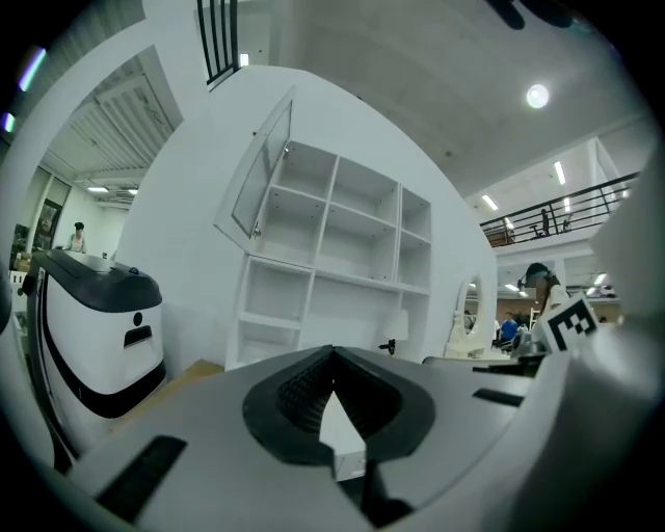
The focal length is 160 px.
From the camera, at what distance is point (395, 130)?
1.353m

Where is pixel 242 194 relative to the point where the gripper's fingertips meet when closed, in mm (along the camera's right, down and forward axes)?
(-256, -258, 272)

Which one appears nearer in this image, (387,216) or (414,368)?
(414,368)

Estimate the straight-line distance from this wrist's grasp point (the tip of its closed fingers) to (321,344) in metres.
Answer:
0.877

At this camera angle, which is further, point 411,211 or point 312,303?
point 411,211

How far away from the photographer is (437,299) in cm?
120.3

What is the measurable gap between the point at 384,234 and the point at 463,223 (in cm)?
138.8

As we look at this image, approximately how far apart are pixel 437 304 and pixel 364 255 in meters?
0.841

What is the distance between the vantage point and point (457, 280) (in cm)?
131.8

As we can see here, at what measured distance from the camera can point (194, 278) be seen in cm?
74.2

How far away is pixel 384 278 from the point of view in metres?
0.827

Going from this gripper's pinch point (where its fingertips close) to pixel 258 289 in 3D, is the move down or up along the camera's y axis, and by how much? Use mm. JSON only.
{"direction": "down", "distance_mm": 65}

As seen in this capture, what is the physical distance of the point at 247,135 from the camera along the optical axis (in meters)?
0.908

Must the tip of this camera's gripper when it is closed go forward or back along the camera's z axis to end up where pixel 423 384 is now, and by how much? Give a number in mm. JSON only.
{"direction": "back", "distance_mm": 55}

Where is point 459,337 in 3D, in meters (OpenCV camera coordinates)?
(1.214, 0.657, 1.170)

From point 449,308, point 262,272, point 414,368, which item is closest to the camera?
point 414,368

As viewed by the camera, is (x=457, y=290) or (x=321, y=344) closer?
(x=321, y=344)

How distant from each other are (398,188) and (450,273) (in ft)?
3.275

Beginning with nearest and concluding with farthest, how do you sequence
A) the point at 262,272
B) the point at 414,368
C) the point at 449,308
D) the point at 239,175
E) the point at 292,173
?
the point at 414,368 < the point at 239,175 < the point at 262,272 < the point at 292,173 < the point at 449,308

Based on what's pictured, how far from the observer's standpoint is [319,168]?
2.895 ft

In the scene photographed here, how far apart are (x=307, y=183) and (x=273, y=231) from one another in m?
0.389

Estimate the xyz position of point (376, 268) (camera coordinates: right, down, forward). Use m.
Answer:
(0.273, 0.005, 0.926)

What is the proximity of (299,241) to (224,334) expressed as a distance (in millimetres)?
694

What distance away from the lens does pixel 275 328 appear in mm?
824

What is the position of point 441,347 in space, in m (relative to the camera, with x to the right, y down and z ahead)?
(1.004, 0.731, 1.176)

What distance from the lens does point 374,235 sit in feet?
3.185

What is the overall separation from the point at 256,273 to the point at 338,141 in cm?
121.1
